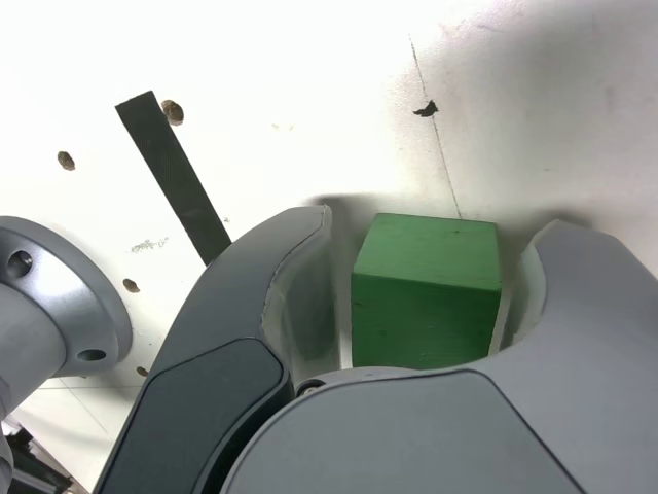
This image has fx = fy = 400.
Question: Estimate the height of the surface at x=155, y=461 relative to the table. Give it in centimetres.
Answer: 10.5

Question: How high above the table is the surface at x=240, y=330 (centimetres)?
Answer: 7.9

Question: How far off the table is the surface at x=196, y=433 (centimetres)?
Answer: 10.0

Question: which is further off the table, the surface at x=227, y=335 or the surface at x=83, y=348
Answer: surface at x=227, y=335

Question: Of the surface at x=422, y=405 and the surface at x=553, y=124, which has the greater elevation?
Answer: surface at x=422, y=405

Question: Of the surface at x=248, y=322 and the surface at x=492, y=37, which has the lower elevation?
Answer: surface at x=492, y=37

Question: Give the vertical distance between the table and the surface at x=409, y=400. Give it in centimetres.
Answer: 9.1

